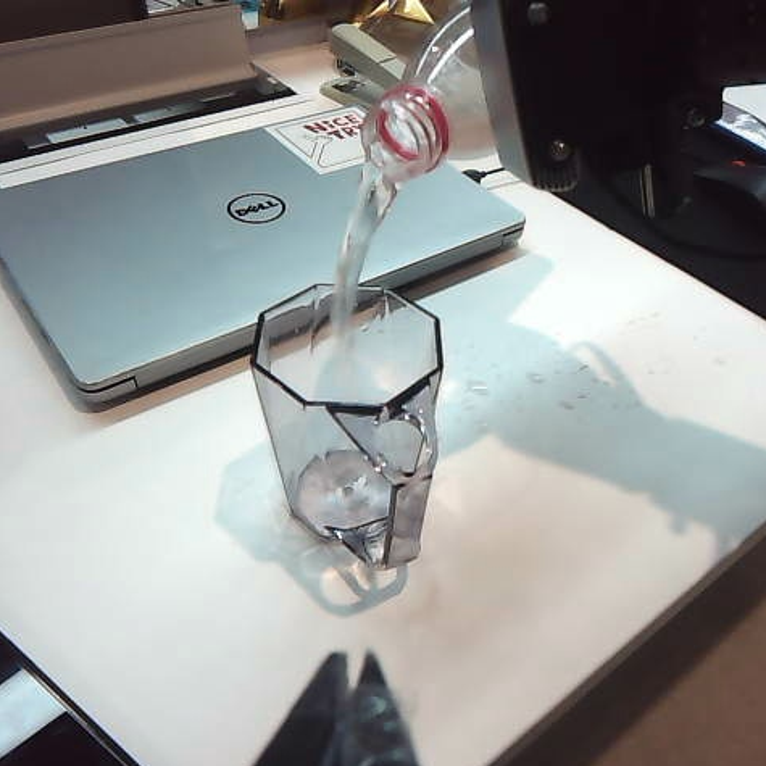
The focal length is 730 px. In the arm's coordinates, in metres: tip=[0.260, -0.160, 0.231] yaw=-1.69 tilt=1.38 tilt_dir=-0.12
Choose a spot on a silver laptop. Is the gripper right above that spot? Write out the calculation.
Silver laptop: pixel (145, 262)
Where the gripper would land: below the picture
Error right in the picture ~ -0.165 m
Error up in the picture ~ 0.354 m
Picture right, in the arm's axes = (cos(yaw), sin(yaw)) = (cos(-1.69), sin(-1.69)) = (-0.119, -0.993)
Picture up, in the arm's axes = (-sin(yaw), cos(yaw)) = (0.993, -0.119)
Move = error right * picture right + error up * picture up = -0.165 * (-0.119, -0.993) + 0.354 * (0.993, -0.119) = (0.371, 0.122) m
Target = tip + move = (0.260, -0.160) + (0.371, 0.122) = (0.631, -0.038) m
Length of the move = sqrt(0.371**2 + 0.122**2) = 0.391 m
Lined up (within 0.02 m)? 0.391 >= 0.02, so no
